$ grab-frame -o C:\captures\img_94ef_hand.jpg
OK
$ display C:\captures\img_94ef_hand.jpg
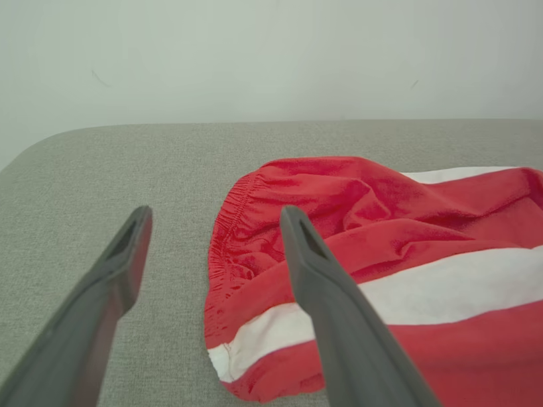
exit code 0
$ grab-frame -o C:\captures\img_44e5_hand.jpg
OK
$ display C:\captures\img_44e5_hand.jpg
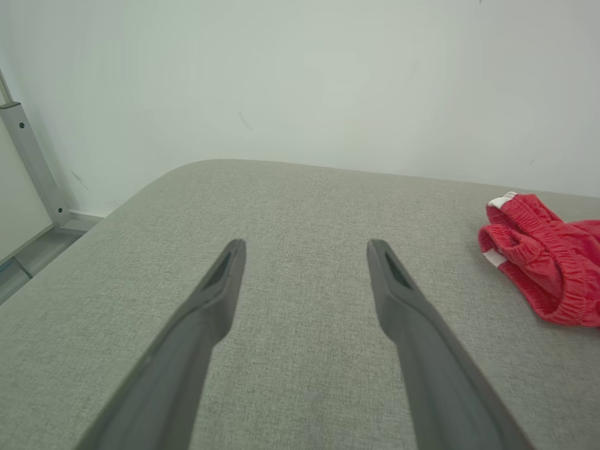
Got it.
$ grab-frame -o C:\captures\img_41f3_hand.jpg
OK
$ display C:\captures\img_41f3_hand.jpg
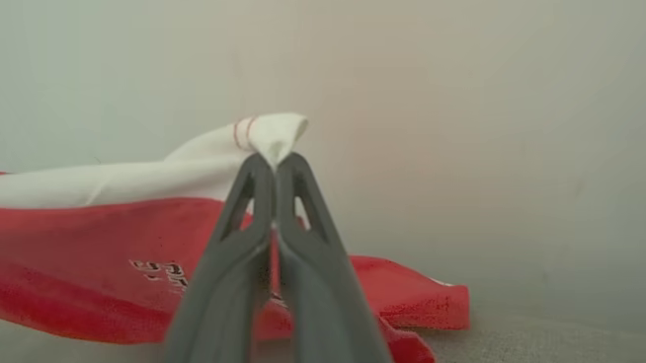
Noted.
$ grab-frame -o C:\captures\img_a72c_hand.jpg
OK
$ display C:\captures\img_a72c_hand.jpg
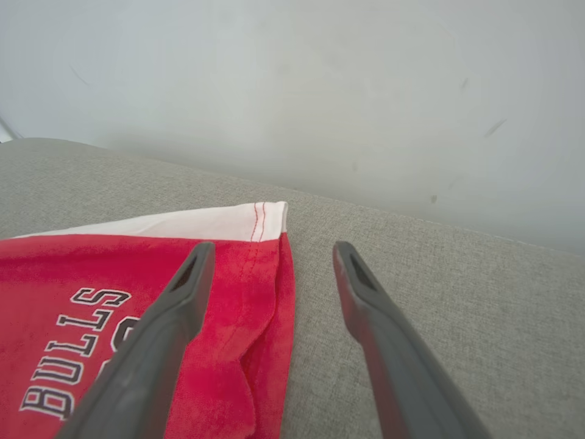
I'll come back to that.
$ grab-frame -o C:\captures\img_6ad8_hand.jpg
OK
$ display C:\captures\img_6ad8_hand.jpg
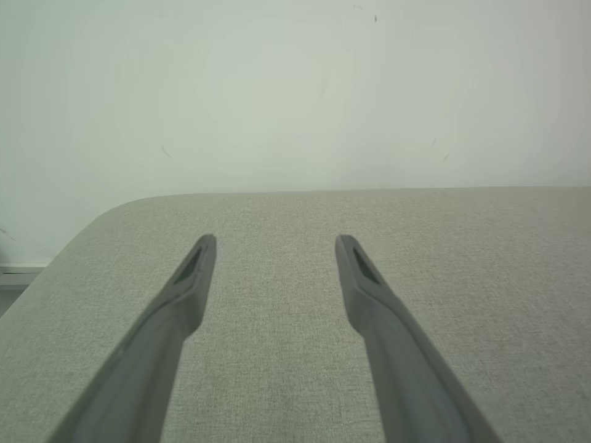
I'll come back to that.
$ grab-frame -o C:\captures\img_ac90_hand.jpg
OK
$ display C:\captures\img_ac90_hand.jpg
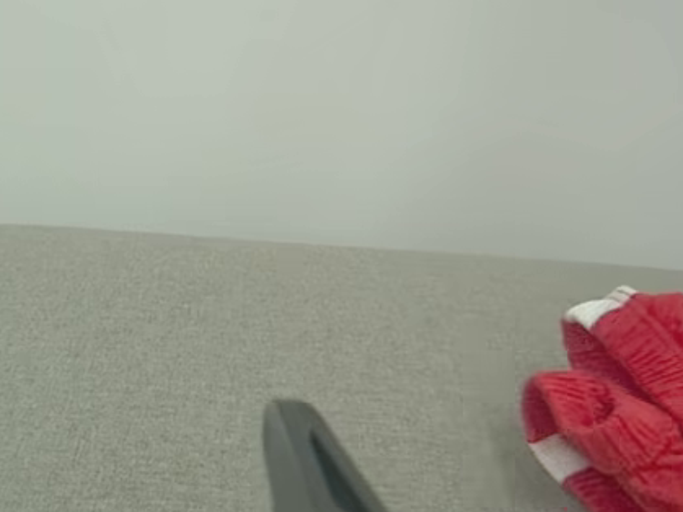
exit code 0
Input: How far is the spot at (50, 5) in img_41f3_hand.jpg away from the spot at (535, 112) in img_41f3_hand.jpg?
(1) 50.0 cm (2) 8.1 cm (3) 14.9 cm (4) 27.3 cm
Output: 1
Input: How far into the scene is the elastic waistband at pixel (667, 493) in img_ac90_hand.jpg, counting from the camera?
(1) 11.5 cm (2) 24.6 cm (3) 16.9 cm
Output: 2
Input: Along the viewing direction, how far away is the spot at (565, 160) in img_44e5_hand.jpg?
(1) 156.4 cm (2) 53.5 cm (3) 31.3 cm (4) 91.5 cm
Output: 2
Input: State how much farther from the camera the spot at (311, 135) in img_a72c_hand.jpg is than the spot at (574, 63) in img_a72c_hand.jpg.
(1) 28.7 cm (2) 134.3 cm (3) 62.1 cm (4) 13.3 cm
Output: 4
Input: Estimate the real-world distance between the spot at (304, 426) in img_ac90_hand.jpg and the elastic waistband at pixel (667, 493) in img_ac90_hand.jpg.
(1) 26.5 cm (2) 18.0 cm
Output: 2
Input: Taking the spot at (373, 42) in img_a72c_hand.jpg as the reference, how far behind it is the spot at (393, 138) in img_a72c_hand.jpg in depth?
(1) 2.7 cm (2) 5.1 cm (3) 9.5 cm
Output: 2
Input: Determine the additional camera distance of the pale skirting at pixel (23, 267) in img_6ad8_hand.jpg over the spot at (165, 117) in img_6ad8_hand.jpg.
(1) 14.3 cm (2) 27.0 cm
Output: 1
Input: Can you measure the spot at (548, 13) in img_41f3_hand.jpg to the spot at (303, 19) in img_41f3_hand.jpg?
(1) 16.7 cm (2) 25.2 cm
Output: 1
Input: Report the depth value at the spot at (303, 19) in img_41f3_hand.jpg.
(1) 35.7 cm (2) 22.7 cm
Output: 1
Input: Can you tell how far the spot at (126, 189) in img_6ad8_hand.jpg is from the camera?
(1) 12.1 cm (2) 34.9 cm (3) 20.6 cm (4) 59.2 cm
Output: 4
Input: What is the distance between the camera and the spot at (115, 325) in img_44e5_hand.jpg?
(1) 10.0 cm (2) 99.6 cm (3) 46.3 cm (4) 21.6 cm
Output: 4
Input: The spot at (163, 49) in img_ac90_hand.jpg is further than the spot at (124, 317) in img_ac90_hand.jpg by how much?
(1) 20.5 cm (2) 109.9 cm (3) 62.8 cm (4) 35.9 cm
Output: 1
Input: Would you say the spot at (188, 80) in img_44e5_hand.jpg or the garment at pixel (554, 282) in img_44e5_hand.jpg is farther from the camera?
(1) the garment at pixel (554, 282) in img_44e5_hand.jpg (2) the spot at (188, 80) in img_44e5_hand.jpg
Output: 2
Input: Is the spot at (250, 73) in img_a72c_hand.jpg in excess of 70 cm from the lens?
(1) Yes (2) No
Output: 2
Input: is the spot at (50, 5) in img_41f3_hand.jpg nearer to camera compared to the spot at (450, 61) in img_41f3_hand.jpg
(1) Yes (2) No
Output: 2
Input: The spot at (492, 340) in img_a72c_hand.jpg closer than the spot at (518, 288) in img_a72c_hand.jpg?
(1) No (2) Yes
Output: 2
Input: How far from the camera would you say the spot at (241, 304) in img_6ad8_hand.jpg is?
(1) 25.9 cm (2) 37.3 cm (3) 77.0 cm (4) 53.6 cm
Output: 1
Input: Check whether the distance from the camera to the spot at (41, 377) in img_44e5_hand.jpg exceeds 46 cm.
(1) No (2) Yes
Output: 1
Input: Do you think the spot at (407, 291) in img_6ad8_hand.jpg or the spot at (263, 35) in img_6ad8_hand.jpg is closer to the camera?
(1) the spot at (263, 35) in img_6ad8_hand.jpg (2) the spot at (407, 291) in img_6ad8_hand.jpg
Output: 2
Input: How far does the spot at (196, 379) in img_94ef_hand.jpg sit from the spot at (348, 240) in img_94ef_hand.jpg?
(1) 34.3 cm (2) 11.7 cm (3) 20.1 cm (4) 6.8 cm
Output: 2
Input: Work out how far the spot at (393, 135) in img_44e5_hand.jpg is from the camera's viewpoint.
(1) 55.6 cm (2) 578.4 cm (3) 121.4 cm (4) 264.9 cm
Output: 1
